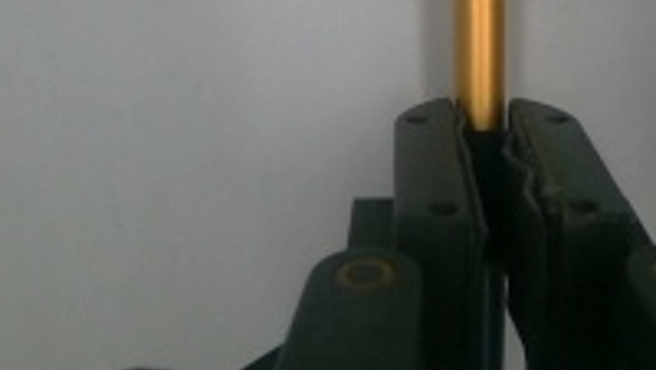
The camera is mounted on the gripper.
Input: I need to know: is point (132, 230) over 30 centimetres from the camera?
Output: No.
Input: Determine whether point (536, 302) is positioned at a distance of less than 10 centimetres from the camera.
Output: Yes.
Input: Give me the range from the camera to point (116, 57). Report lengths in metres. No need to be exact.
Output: 0.12
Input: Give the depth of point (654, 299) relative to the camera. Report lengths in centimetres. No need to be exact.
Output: 6
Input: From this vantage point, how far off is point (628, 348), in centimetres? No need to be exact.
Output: 7
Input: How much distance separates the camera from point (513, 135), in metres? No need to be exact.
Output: 0.09
